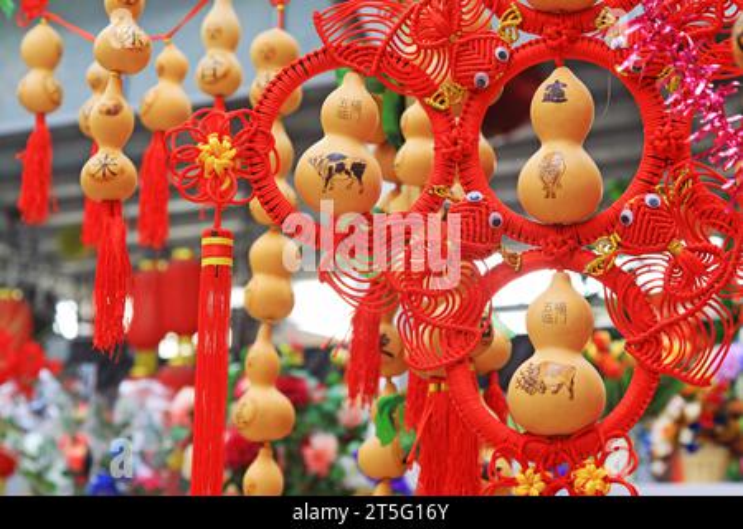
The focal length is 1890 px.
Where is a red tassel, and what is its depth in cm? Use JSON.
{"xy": [212, 361], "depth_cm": 118.5}
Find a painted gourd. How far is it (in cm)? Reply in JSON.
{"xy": [557, 366], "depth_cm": 113.1}
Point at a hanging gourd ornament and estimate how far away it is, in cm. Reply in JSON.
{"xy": [156, 152], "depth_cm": 142.6}
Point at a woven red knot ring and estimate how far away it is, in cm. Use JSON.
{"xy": [217, 156], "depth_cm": 118.4}
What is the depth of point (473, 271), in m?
1.188
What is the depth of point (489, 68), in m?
1.190
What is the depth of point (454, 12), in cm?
120.4
